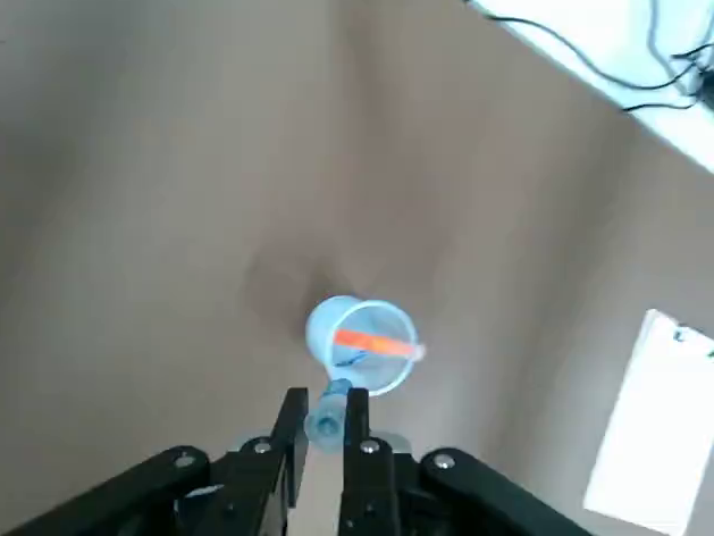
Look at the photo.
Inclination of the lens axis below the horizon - 71°
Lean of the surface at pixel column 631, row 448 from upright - 90°
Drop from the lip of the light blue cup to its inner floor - 9.0 centimetres
